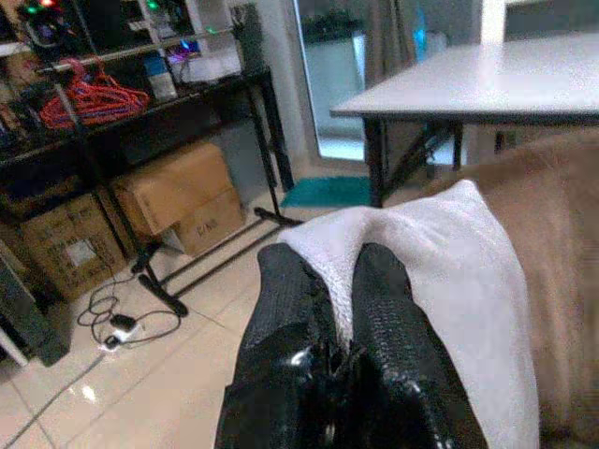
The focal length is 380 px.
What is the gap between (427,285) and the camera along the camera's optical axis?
107 mm

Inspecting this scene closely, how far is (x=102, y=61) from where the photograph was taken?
116.8 centimetres

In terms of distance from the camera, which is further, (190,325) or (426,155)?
(190,325)

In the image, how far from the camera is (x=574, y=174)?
0.404m

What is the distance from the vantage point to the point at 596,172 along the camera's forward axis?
396mm

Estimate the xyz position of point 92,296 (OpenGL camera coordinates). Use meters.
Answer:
(-0.836, -0.311, -1.538)

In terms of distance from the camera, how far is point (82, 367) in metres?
1.224

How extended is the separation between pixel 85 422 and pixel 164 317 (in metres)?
0.381

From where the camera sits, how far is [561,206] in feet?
1.311

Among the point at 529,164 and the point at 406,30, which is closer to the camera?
the point at 529,164

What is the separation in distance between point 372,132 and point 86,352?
1173 millimetres

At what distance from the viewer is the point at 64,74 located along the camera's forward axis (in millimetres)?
1137

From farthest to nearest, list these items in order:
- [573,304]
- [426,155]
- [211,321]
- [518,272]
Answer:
[211,321], [426,155], [573,304], [518,272]

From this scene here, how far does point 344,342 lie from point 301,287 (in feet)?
0.041

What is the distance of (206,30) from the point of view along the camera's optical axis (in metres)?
1.413

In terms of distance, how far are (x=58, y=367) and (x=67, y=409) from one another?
0.203 m

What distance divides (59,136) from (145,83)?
336 millimetres

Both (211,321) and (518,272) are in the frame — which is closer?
(518,272)

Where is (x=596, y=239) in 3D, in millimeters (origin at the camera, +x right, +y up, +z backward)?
(303, -20, -384)

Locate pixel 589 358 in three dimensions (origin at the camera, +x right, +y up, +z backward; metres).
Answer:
(0.305, -0.145, -0.397)

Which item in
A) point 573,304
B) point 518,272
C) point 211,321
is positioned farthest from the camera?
point 211,321

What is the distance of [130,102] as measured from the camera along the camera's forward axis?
3.811 ft

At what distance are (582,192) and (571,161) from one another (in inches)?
1.57
